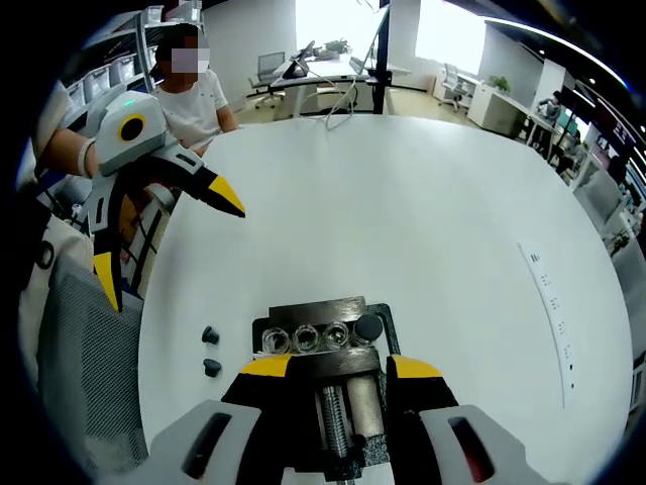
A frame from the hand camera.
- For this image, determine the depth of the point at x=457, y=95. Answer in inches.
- approximately 103.1 in
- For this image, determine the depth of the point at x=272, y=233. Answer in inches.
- approximately 10.6 in
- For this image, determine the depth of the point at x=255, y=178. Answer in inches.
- approximately 13.3 in
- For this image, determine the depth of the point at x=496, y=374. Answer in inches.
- approximately 6.4 in
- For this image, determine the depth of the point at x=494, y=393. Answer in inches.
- approximately 5.9 in
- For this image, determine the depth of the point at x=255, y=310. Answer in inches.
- approximately 8.4 in
